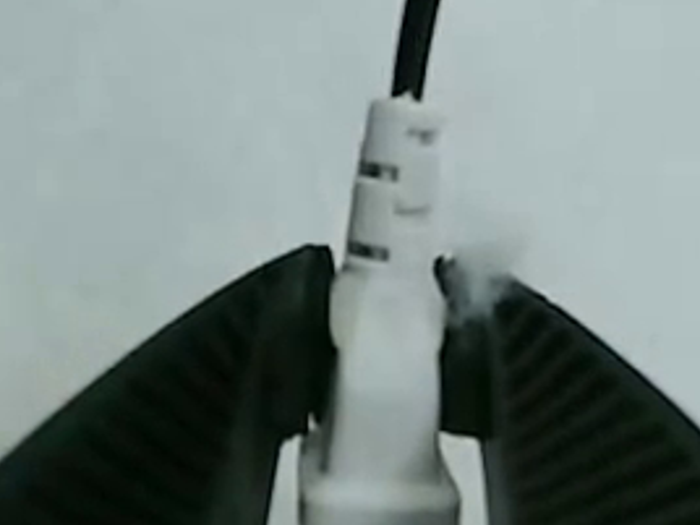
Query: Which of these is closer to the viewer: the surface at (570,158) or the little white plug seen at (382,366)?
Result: the little white plug seen at (382,366)
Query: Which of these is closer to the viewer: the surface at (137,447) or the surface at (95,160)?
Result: the surface at (137,447)
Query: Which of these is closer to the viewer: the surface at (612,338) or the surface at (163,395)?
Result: the surface at (163,395)
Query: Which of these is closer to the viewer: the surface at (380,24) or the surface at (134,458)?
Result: the surface at (134,458)
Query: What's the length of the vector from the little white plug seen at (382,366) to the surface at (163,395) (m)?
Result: 0.025 m
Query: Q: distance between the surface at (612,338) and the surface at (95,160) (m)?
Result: 0.126 m
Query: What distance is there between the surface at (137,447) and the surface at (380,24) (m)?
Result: 0.198 m
